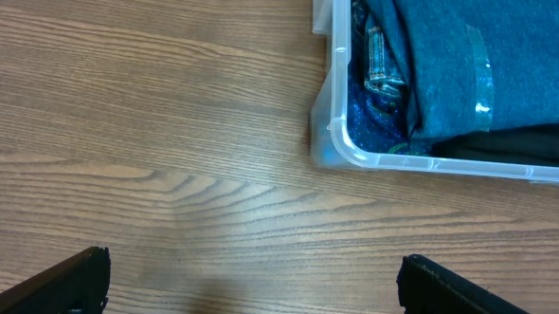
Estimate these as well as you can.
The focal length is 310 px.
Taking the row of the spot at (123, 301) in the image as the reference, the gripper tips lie above it.
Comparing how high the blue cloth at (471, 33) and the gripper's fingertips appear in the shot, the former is higher.
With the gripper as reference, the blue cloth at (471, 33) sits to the right.
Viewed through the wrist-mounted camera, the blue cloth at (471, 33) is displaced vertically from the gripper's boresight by 5.2 cm up.
